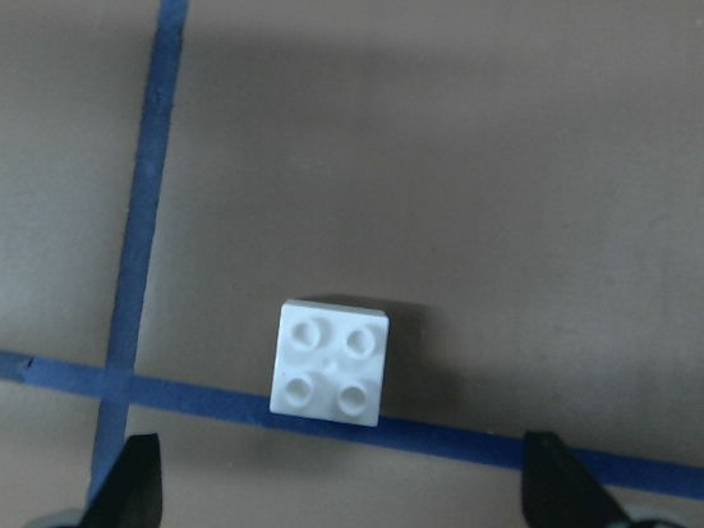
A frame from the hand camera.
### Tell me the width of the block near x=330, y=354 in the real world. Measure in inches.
1.2 inches

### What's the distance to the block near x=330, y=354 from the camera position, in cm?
16.5 centimetres

